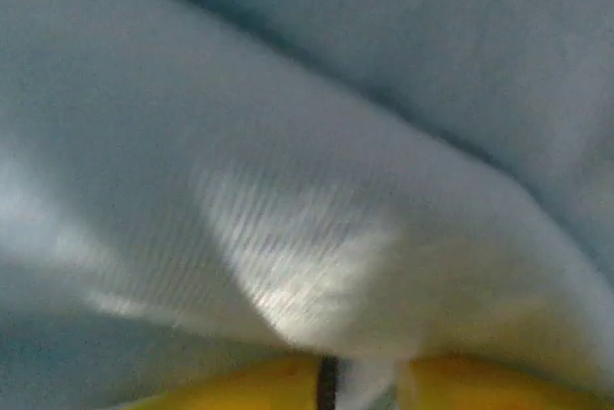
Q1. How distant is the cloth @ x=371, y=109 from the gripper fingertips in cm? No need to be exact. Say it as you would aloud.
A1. five centimetres

